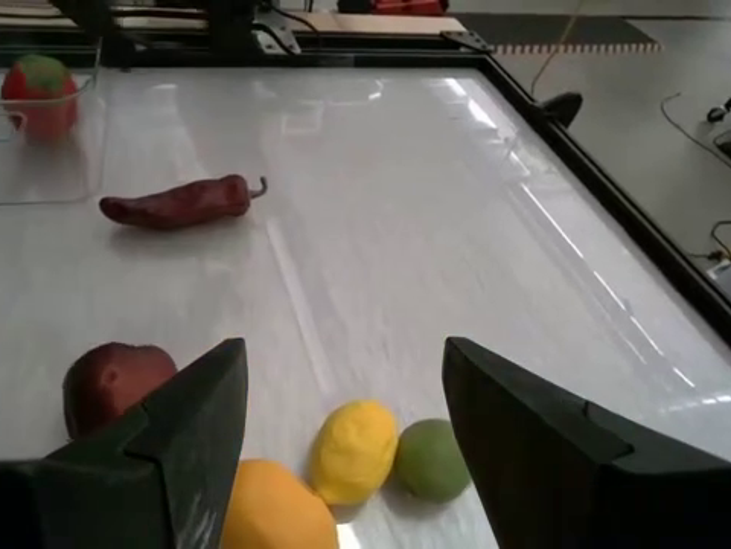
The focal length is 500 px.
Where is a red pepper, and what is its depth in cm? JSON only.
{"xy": [207, 200], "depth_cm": 43.2}
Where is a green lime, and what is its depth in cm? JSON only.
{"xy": [431, 465], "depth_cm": 30.3}
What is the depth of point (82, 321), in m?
0.374
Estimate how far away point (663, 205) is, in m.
2.289
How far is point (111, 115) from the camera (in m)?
0.555
